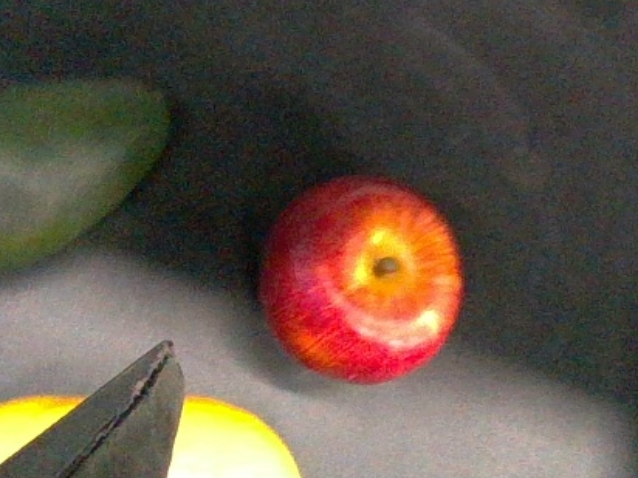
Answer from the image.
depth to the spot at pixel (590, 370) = 12.9 inches
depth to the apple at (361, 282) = 8.6 inches
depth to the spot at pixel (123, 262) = 10.1 inches
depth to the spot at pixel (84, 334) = 9.7 inches
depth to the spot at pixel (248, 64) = 11.9 inches
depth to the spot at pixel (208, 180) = 10.9 inches
